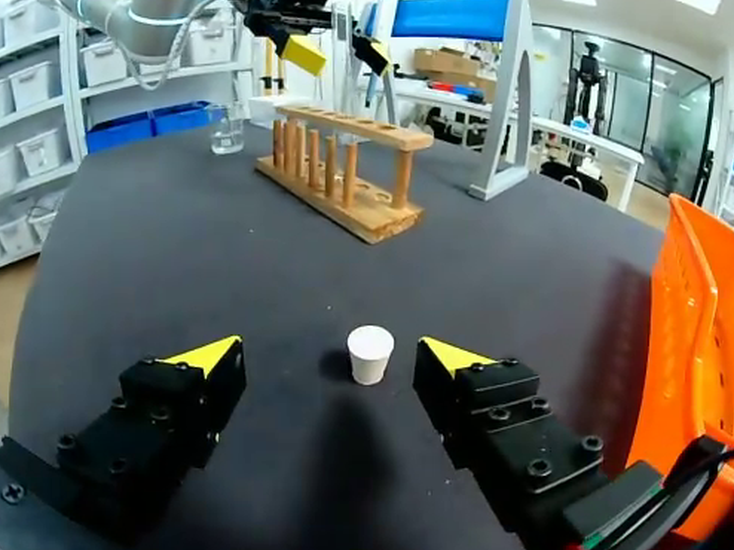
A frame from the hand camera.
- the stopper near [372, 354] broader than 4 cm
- no
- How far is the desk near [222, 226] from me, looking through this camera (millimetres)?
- 281 mm
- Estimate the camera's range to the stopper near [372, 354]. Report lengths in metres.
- 0.130 m
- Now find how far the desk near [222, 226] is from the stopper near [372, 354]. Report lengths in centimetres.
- 20.2 cm
